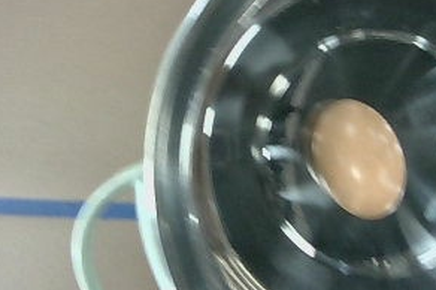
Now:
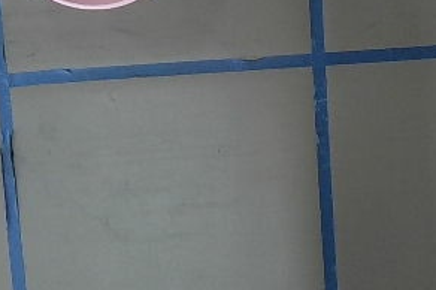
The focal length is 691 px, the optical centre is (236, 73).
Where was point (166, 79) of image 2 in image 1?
out of view
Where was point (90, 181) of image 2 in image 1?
out of view
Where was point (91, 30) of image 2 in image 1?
out of view
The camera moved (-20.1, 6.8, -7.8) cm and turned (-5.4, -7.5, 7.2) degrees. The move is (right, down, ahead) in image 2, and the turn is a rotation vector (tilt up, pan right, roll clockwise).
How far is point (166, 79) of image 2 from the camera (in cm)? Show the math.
Same point in image 1: out of view, so can't triangulate
Depth ≈ 52.2 cm
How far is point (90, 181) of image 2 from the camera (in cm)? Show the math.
Same point in image 1: out of view, so can't triangulate
Depth ≈ 52.9 cm
